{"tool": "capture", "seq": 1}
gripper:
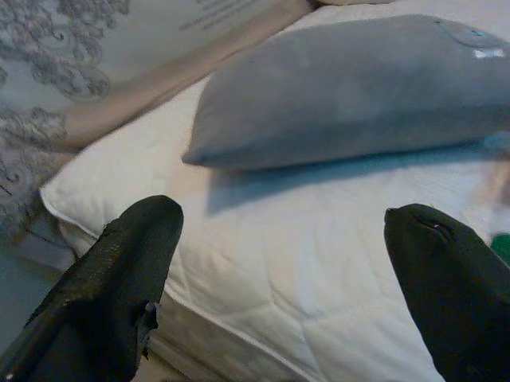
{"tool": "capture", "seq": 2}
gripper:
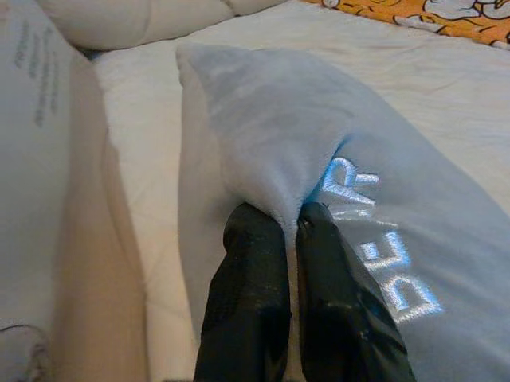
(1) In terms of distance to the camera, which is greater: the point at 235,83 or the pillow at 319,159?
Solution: the point at 235,83
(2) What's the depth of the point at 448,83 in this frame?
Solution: approximately 58.0 cm
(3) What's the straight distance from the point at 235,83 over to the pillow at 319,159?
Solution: approximately 11.4 cm
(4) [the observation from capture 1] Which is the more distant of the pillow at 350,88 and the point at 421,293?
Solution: the pillow at 350,88
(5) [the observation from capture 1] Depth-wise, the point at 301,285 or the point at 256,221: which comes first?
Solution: the point at 301,285
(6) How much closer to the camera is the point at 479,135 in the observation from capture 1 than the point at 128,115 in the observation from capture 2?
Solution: 22.3 cm
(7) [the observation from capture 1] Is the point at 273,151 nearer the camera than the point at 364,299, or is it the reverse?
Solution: the point at 364,299
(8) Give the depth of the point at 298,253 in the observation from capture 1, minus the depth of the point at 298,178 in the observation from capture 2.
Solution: 26.6 cm
